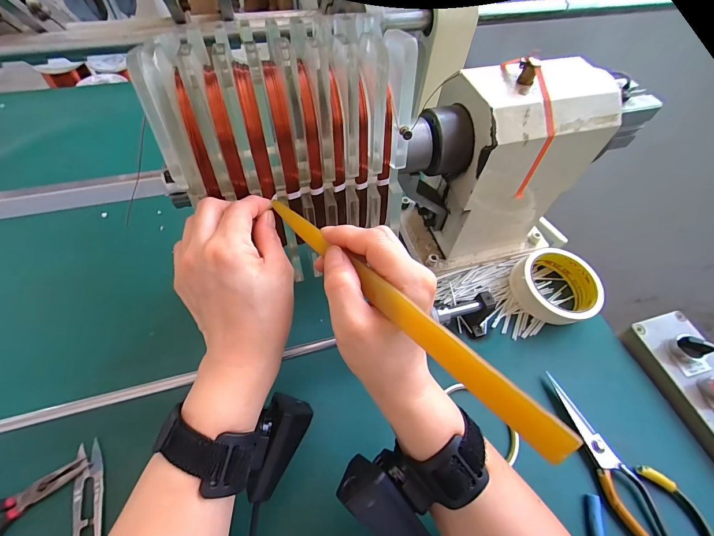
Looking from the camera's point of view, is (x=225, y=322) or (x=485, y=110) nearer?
(x=225, y=322)

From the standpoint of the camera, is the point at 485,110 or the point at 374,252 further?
the point at 485,110

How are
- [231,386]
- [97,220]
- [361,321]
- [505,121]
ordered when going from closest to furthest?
1. [361,321]
2. [231,386]
3. [505,121]
4. [97,220]

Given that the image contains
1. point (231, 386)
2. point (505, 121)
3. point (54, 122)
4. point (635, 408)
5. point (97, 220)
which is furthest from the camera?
point (54, 122)

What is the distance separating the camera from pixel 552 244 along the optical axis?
1.946 ft

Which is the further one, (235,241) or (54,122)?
(54,122)

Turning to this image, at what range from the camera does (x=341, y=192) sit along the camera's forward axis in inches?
10.83

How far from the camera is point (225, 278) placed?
0.194 metres

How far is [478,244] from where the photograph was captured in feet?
1.352

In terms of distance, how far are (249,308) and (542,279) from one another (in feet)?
1.243

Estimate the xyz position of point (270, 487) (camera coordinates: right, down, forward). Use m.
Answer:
(-0.064, 0.163, 0.245)

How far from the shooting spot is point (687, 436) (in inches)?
13.65

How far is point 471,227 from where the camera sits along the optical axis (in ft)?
1.219

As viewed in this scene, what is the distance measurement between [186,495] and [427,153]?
0.304 metres

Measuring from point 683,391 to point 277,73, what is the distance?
511mm

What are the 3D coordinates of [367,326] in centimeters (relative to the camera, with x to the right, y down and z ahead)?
(0.6, 3.2, 18.0)

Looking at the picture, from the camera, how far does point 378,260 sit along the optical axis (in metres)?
0.186

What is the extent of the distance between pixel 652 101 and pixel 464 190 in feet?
0.688

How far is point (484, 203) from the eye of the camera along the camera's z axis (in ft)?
1.124

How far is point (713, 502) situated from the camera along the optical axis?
1.014 feet

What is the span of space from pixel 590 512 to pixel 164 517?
344 mm

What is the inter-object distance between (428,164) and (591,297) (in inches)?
10.36

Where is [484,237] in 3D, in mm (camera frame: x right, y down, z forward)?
(155, -37, 401)
